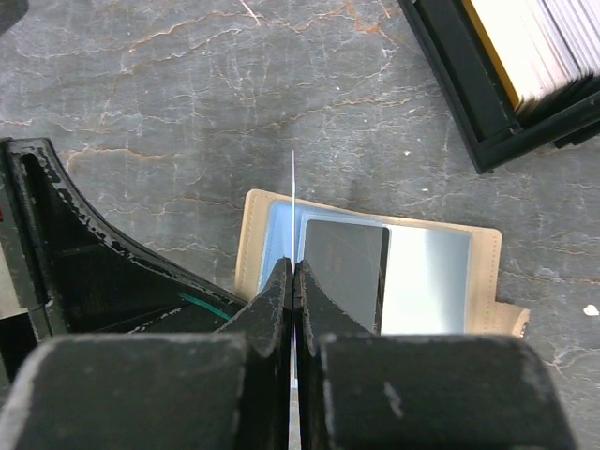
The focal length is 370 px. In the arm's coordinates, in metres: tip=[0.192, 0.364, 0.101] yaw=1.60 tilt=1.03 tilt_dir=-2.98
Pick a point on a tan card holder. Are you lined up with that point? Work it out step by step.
Tan card holder: at (488, 316)
Where the gripper would land, going straight down: (322, 271)
Error right in the image ≈ 0.096 m
Error up in the image ≈ -0.028 m
Image right, in the arm's axes = (cos(yaw), sin(yaw)) = (cos(1.60), sin(1.60)) = (-0.029, 1.000)
Image up, in the arm's axes = (-sin(yaw), cos(yaw)) = (-1.000, -0.029)
Move = error right × image right + error up × image up = 0.096 × (-0.029, 1.000) + (-0.028) × (-1.000, -0.029) = (0.025, 0.097) m
Goal = tip + move = (0.192, 0.364) + (0.025, 0.097) = (0.217, 0.461) m
Distance to move = √(0.025² + 0.097²) = 0.100 m
Lined up (within 0.02 m)? 0.100 ≥ 0.02, so no
